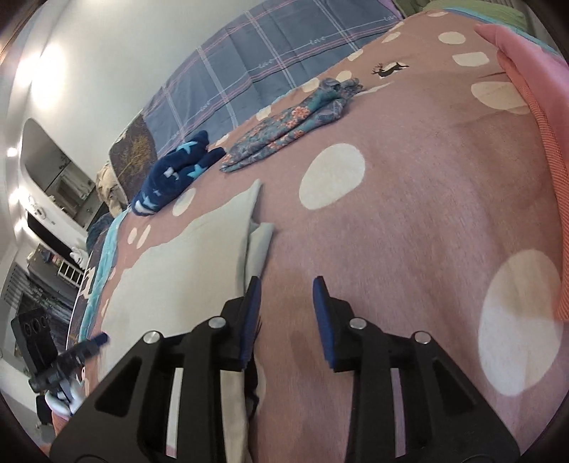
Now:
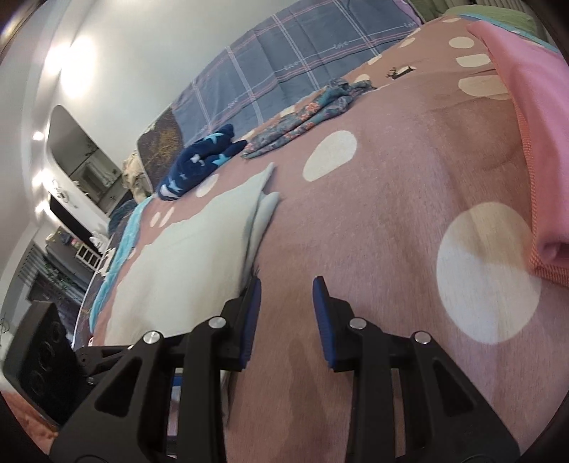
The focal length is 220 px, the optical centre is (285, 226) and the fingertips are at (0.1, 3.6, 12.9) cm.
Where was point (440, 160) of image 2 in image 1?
[477, 195]
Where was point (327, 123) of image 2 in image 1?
[320, 131]
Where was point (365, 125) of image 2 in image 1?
[374, 140]
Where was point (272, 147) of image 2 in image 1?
[255, 159]
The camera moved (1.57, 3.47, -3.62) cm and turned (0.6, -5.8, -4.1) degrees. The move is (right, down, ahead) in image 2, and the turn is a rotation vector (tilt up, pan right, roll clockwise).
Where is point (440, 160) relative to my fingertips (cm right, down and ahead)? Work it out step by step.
In image 1: (477, 195)
Lens distortion: too large to triangulate
Estimated depth ≈ 11.2 cm
Right of the camera ≈ 10.2 cm
Down from the camera ≈ -4.3 cm
Offset = (right, down, depth) − fingertips = (10.2, -4.3, 11.2) − (0.1, 3.6, 12.9) = (10.1, -7.9, -1.7) cm
Would closing now pinch that exact spot? no
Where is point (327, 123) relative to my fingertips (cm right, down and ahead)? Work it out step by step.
In image 1: (320, 131)
Lens distortion: small
With the camera's turn undone = (320, 131) rotated by (-0.6, 5.8, 4.1) degrees = (350, 135)
Shift in x = 350 − 327 = 23 px
Pixels from centre = 350 − 285 = 65 px
Depth = (focal length × move right − pixels from centre × move ahead) / shift = (220 × 1.57 − 65 × (-3.62)) / 23 = (345.4 − (-235.3)) / 23 = 580.7 / 23 = 25.2 cm
Right of the camera ≈ 5.4 cm
Down from the camera ≈ -13.0 cm
Offset = (right, down, depth) − fingertips = (5.4, -13.0, 25.2) − (0.1, 3.6, 12.9) = (5.3, -16.6, 12.3) cm
Would closing now pinch that exact spot? no
